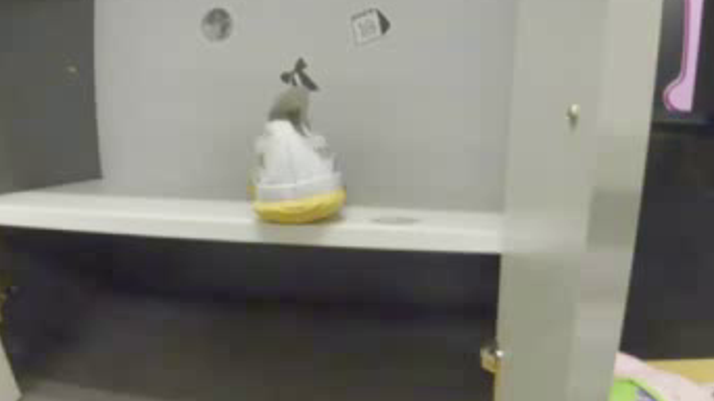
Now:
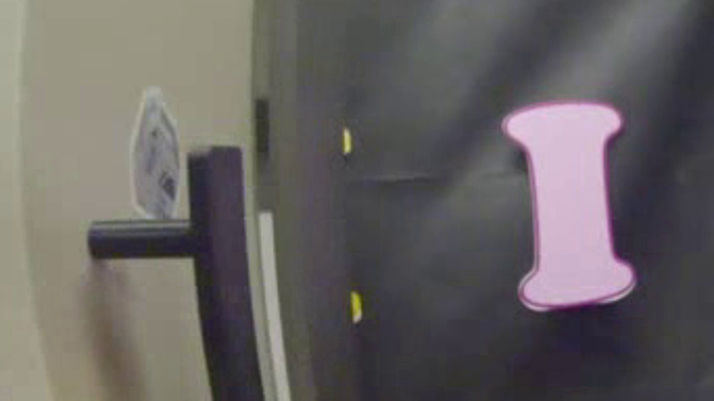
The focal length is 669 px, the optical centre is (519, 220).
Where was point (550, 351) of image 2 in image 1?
[681, 166]
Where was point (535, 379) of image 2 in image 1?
[664, 190]
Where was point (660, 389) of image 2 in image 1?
out of view
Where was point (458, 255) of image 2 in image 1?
hidden
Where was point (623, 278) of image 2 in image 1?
out of view
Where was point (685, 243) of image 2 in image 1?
out of view
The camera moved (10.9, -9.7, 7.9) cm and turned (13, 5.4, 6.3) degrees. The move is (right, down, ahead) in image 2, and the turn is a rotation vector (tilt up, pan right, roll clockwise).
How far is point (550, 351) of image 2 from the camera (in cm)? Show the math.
In image 1: (681, 166)
Lens distortion: too large to triangulate
Depth ≈ 92.4 cm
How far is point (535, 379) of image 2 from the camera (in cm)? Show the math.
In image 1: (664, 190)
Lens distortion: too large to triangulate
Depth ≈ 92.2 cm
